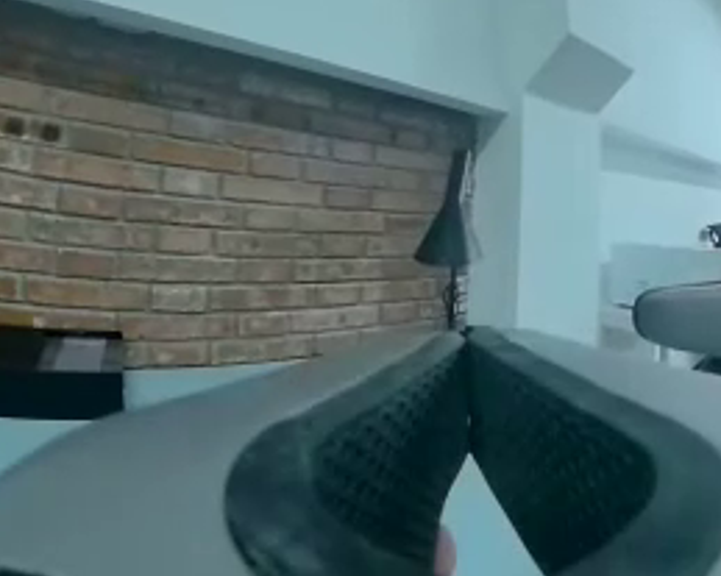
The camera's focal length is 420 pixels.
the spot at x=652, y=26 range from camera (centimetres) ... 140.9
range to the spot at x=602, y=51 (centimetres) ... 91.9
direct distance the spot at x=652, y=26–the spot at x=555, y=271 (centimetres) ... 142.5
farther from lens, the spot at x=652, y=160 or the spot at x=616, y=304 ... spot at x=652, y=160
